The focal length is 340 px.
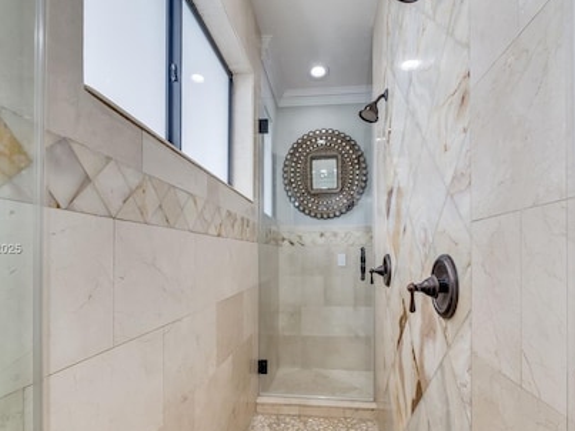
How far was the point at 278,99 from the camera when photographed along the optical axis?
9.68 feet

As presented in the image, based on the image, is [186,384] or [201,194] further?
[201,194]

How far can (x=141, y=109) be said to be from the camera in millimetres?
1213

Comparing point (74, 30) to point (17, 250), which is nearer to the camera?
point (17, 250)

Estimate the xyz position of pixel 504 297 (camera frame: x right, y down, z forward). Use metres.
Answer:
(0.40, 0.15, 0.60)

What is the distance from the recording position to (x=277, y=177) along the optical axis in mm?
2840

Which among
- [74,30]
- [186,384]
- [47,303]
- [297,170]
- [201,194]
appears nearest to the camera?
[47,303]

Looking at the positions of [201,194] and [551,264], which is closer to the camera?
[551,264]

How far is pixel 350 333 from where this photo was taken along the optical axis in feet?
8.56

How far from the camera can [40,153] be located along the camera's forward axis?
0.61 metres

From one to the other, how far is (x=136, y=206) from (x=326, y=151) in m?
2.18

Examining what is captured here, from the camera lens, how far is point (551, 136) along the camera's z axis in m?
0.50

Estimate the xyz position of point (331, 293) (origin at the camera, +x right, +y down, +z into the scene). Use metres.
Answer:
(0.37, 0.66, 2.72)

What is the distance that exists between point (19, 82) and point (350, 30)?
2165 mm

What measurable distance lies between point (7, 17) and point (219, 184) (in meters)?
0.95

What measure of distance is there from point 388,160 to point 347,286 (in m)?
1.27

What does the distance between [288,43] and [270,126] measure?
22.0 inches

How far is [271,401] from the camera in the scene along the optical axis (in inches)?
80.4

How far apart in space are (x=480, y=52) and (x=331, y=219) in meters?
2.11

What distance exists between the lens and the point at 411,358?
1168mm

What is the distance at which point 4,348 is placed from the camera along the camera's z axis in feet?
1.69

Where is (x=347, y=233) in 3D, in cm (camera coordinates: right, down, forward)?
(50, 17, 277)

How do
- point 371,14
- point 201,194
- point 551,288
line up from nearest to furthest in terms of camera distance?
point 551,288 → point 201,194 → point 371,14
